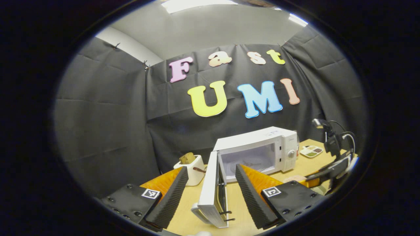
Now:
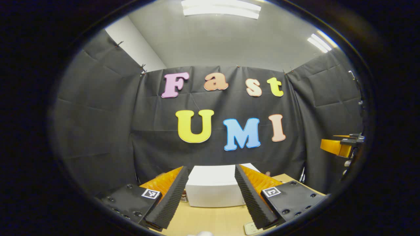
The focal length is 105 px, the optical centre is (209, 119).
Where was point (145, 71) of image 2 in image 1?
[148, 66]
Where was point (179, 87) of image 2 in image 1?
[186, 69]
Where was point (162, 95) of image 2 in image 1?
[171, 80]
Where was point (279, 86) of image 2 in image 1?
[278, 56]
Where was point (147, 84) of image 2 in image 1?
[154, 75]
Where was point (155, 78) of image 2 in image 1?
[160, 68]
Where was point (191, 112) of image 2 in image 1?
[203, 87]
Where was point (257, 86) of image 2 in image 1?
[259, 57]
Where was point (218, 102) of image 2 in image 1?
[226, 74]
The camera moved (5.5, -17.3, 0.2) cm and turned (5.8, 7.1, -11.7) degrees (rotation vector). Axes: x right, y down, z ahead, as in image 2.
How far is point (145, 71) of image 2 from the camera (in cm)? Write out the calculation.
Match in image 1: (148, 66)
Lens distortion: too large to triangulate
Depth ≈ 106.9 cm
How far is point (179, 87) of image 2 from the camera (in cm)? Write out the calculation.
Match in image 1: (186, 69)
Lens distortion: too large to triangulate
Depth ≈ 102.8 cm
